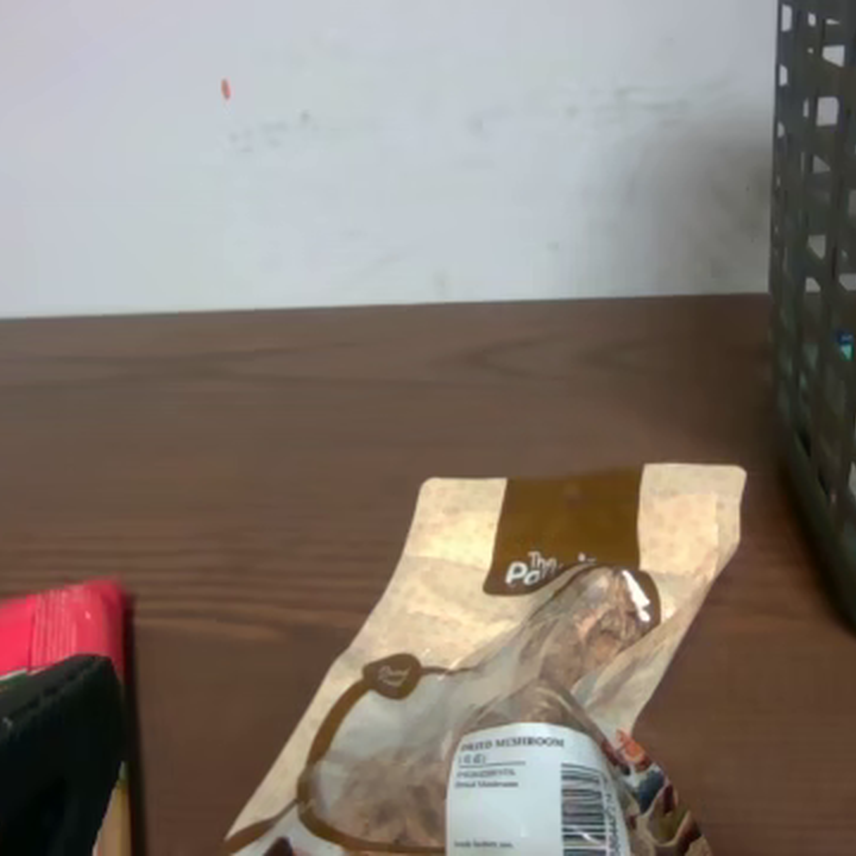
Query: Horizontal centring check: should the barcode label seen at column 586, row 795 move left or right, with the camera held still?
1: left 2: right
Result: 1
Query: Would a straight-line move of 0.12 metres from the gripper's fingertips be too short to reach the brown packet seen at column 464, row 728?
1: Yes 2: No
Result: 1
